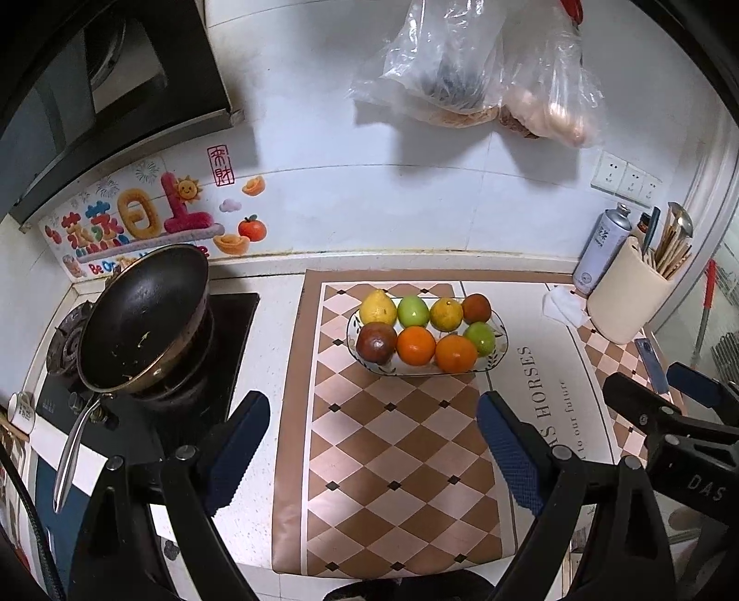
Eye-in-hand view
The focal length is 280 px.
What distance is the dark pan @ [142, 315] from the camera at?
43.0 centimetres
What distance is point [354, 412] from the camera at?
40.3 centimetres
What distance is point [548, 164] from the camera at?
40.6 centimetres
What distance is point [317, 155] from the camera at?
41.4 centimetres
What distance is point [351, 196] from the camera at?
48.0 centimetres
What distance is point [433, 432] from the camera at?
38.1 centimetres
